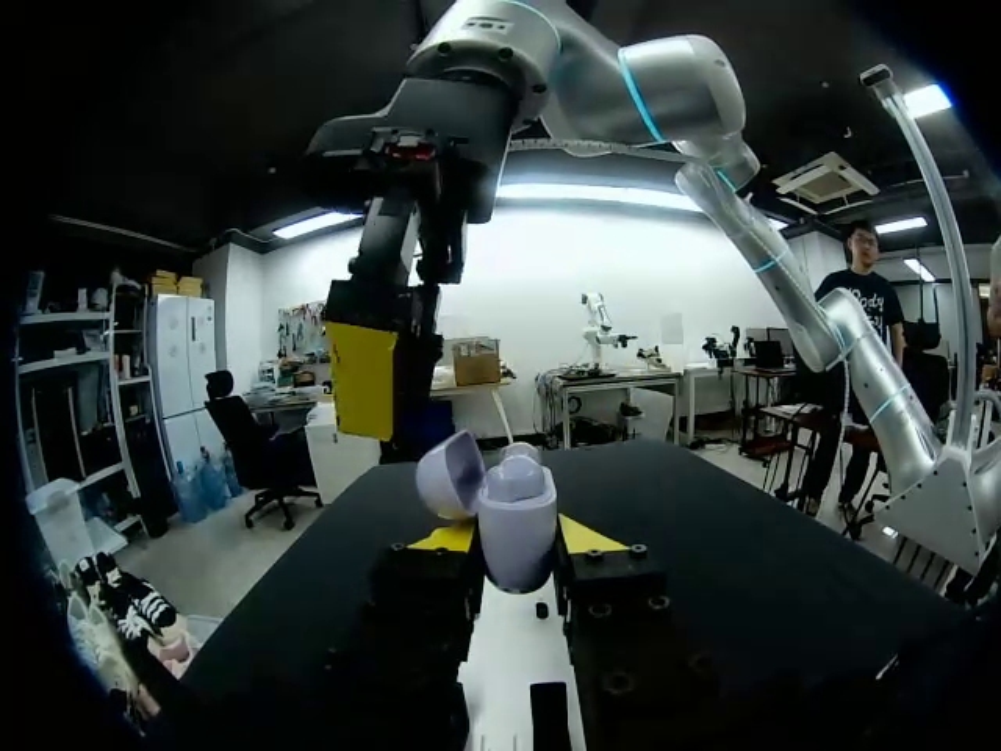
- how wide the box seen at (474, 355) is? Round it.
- 35 centimetres
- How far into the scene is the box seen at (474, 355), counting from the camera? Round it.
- 248 centimetres
